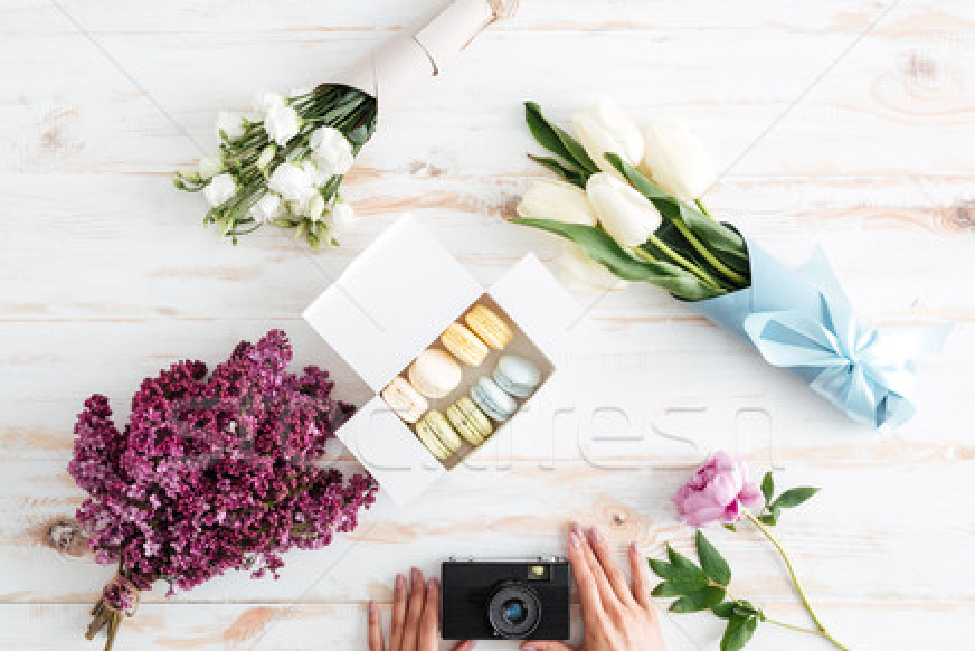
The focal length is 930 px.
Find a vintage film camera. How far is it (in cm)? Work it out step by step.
Location: (506, 598)
Edge pixels: (441, 598), (566, 598)
Span in the image = 566 - 441 = 125 px
Physical span ≈ 11.9 cm
Distance = focal length × physical span / span in the image = 930 × 11.9 / 125 = 88.5 cm
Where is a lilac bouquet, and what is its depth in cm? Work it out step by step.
Location: (211, 475)
Edge pixels: (90, 542), (343, 403)
Span in the image = √((343 - 90)² + (542 - 403)²) = 289 px
Physical span ≈ 25.4 cm
Distance = focal length × physical span / span in the image = 930 × 25.4 / 289 = 81.7 cm
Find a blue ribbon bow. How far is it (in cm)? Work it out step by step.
Location: (824, 338)
Edge pixels: (743, 289), (913, 394)
Span in the image = √((913 - 743)² + (394 - 289)²) = 200 px
Physical span ≈ 18.2 cm
Distance = focal length × physical span / span in the image = 930 × 18.2 / 200 = 84.6 cm
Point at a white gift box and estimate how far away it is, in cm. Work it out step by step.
Location: (414, 323)
Edge pixels: (345, 444), (526, 256)
Span in the image = √((526 - 345)² + (444 - 256)²) = 261 px
Physical span ≈ 22.9 cm
Distance = focal length × physical span / span in the image = 930 × 22.9 / 261 = 81.6 cm
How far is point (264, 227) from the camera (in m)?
0.91
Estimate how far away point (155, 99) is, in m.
0.91
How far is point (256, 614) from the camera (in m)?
0.93
